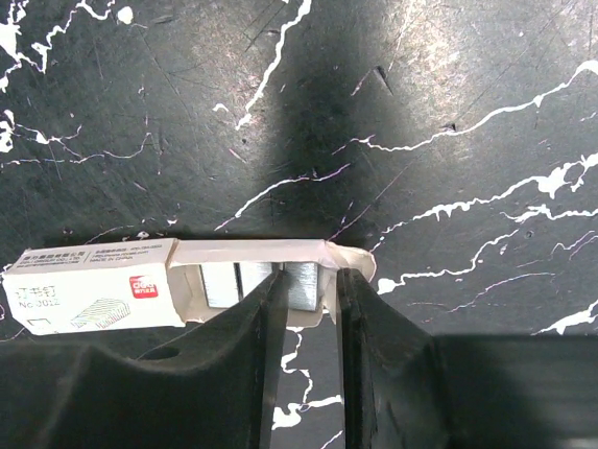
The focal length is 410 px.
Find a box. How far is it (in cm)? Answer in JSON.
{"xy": [144, 283], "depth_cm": 13.7}
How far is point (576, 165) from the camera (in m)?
0.135
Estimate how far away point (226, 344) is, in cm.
7.7
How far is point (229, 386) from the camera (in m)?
0.065
